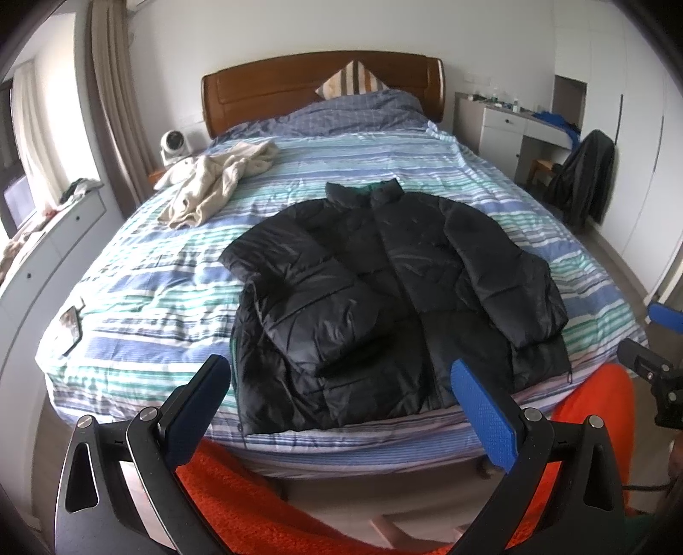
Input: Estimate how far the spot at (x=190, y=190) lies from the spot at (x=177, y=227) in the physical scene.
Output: 17.5 centimeters
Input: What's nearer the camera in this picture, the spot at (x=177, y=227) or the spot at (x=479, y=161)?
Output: The spot at (x=177, y=227)
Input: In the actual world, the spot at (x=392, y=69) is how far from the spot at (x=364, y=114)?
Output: 52.9 centimeters
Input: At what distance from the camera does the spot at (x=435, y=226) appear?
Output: 54.4 centimeters
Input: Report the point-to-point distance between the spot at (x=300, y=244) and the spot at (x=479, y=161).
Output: 105.8 centimeters
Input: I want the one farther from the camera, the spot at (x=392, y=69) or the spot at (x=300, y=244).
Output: The spot at (x=392, y=69)
